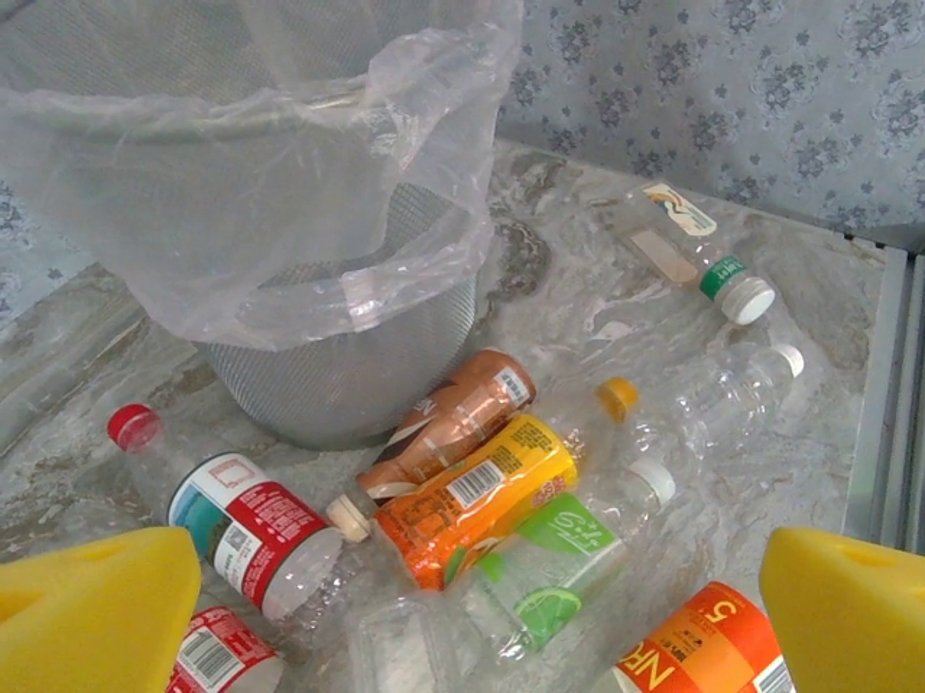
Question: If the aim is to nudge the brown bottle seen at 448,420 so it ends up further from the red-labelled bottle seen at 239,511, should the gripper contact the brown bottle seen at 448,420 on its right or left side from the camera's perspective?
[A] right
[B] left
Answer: [B]

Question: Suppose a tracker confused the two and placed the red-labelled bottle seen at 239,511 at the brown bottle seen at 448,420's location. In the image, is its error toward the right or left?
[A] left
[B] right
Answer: [B]

